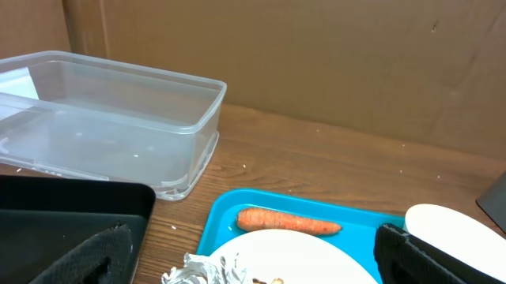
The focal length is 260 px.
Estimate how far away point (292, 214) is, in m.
0.308
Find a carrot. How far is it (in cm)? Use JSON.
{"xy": [288, 221], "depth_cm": 29.4}
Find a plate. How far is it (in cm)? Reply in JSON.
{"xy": [308, 256], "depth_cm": 27.2}
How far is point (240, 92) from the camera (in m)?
0.603
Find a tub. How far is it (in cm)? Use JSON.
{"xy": [119, 118], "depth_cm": 27.2}
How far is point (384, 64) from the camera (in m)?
0.532
